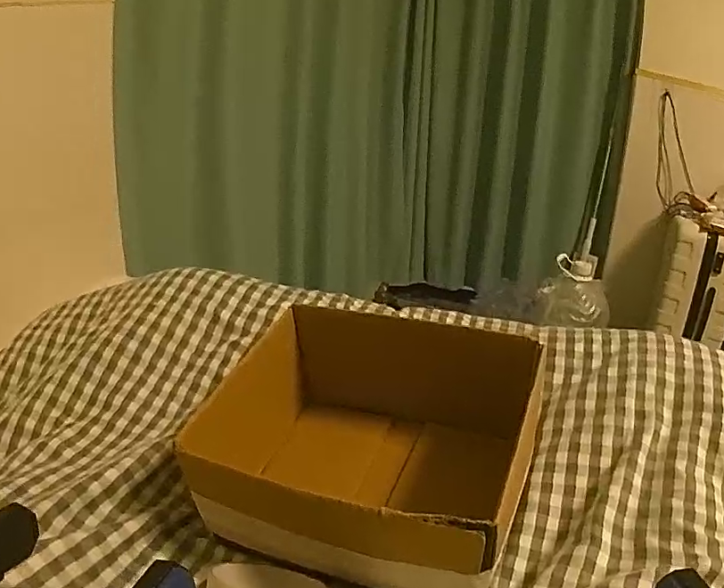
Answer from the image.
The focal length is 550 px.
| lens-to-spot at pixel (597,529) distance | 34cm. |
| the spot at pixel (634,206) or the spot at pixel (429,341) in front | The spot at pixel (429,341). |
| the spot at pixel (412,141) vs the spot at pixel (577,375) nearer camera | The spot at pixel (577,375). |
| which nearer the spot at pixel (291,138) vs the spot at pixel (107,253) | The spot at pixel (107,253). |
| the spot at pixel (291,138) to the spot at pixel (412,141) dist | 78cm. |
